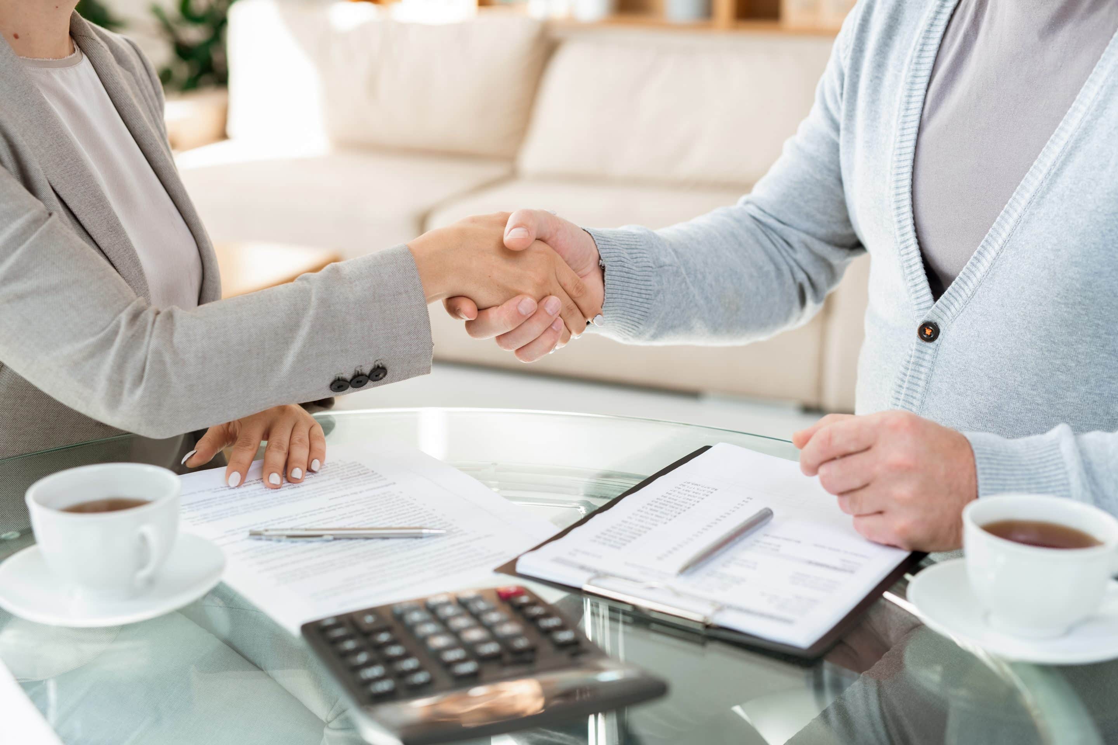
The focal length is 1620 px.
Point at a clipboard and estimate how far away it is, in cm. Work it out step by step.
Pixel: (705, 619)
Edge pixels: (501, 565), (856, 619)
Span in the image = √((856 − 501)² + (619 − 565)²) = 359 px
Real span ≈ 23.2 cm
Depth = focal length × real span ÷ span in the image = 1620 × 23.2 ÷ 359 = 104.7 cm
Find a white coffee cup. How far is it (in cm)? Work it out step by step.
Pixel: (105, 534)
Edge pixels: (35, 538), (178, 517)
Span in the image = √((178 − 35)² + (538 − 517)²) = 145 px
Real span ≈ 9.0 cm
Depth = focal length × real span ÷ span in the image = 1620 × 9.0 ÷ 145 = 100.6 cm
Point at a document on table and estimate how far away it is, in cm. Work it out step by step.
Pixel: (745, 574)
Edge pixels: (520, 557), (906, 557)
Span in the image = 906 − 520 = 386 px
Real span ≈ 26.5 cm
Depth = focal length × real span ÷ span in the image = 1620 × 26.5 ÷ 386 = 111.2 cm
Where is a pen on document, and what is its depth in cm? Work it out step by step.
Pixel: (344, 532)
Edge pixels: (248, 534), (445, 532)
Span in the image = √((445 − 248)² + (534 − 532)²) = 197 px
Real span ≈ 13.9 cm
Depth = focal length × real span ÷ span in the image = 1620 × 13.9 ÷ 197 = 114.3 cm
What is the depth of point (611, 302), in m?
1.566
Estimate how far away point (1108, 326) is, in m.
1.316
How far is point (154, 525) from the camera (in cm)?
100.3
